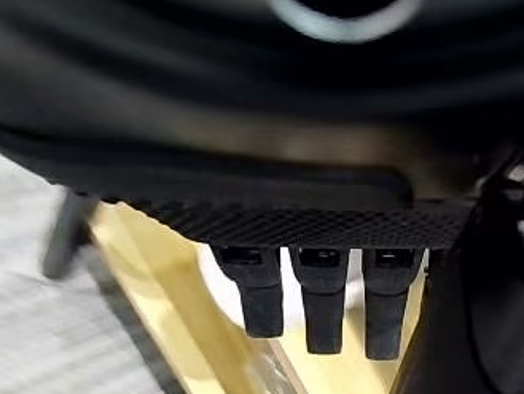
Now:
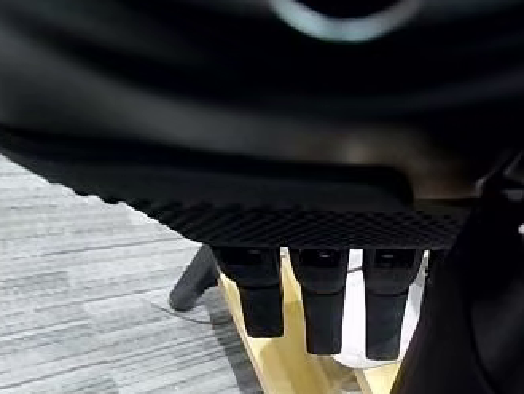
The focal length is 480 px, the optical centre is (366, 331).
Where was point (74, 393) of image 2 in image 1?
out of view
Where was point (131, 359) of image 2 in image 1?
out of view
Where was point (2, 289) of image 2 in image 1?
out of view
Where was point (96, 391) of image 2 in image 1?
out of view
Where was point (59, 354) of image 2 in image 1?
out of view
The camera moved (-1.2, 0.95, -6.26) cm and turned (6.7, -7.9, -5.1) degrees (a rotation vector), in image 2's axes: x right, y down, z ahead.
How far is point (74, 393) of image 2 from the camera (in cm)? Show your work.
In image 1: out of view, so can't triangulate
Depth ≈ 55.5 cm
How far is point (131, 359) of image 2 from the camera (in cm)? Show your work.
In image 1: out of view, so can't triangulate
Depth ≈ 59.4 cm
